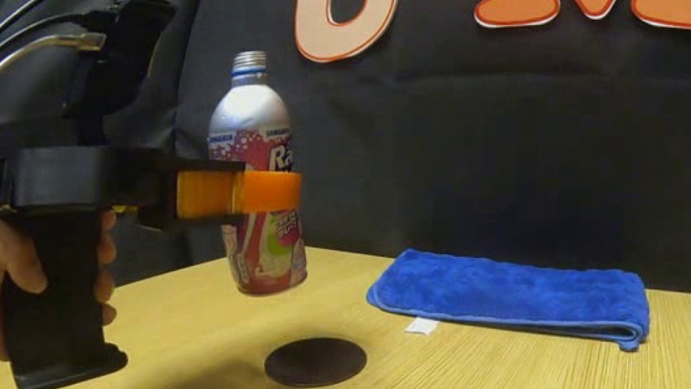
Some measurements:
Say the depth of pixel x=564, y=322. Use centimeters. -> 36.6
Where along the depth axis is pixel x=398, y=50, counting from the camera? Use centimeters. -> 62.8
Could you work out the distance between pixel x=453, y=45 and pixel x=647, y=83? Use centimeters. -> 28.0
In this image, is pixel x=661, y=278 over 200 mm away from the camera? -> Yep.
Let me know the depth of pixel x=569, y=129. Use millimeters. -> 474
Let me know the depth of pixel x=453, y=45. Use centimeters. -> 57.0
